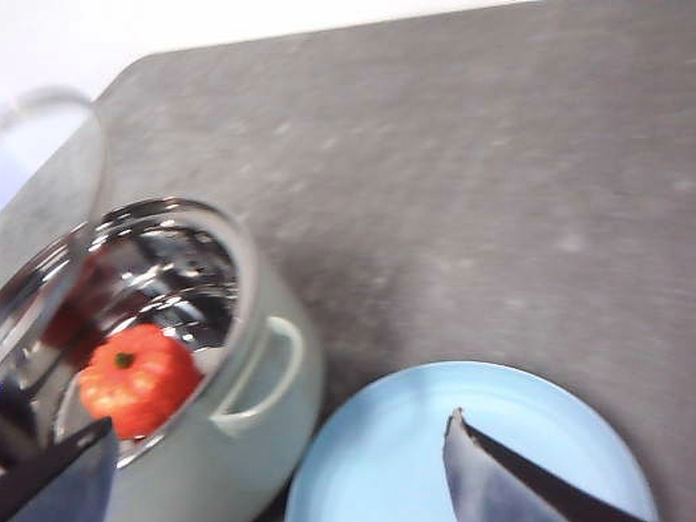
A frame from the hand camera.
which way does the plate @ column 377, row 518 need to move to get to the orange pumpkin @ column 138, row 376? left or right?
left
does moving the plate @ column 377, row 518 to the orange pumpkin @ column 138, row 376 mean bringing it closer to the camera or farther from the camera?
farther
